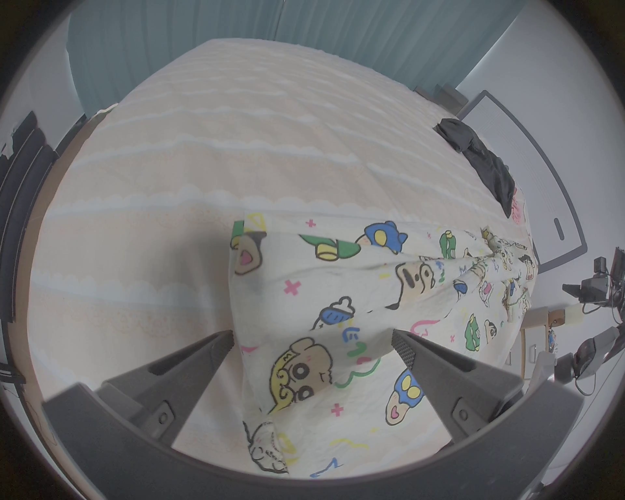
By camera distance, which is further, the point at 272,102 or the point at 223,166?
the point at 272,102

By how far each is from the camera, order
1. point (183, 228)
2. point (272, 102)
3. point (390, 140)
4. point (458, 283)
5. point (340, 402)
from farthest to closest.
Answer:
point (390, 140)
point (272, 102)
point (458, 283)
point (183, 228)
point (340, 402)

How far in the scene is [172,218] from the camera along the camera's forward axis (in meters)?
0.104

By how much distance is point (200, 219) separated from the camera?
111mm

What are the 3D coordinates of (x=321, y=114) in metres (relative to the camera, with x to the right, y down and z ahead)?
(0.015, -0.212, 0.218)

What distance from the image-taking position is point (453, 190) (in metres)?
0.271

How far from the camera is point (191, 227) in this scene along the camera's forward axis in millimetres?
107

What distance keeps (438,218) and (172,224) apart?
0.998 feet

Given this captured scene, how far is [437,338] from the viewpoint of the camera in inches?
4.73

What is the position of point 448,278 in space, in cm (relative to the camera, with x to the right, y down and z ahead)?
(12.3, 2.6, 12.5)

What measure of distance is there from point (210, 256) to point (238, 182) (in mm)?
69

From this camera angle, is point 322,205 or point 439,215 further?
point 439,215

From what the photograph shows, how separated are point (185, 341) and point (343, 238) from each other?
13.3cm

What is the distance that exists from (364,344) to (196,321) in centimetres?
10.7

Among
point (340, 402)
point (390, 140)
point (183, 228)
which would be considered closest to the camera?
point (340, 402)

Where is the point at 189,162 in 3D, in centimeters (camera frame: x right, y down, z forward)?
(-11.5, -8.2, 12.6)

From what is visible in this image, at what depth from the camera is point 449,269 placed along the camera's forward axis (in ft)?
0.410

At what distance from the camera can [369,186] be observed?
0.177 m

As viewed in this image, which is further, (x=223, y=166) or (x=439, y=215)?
(x=439, y=215)

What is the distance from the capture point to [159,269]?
9.0cm

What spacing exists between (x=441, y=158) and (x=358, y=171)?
1.102 feet

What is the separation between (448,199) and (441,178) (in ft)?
0.197

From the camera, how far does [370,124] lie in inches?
9.99
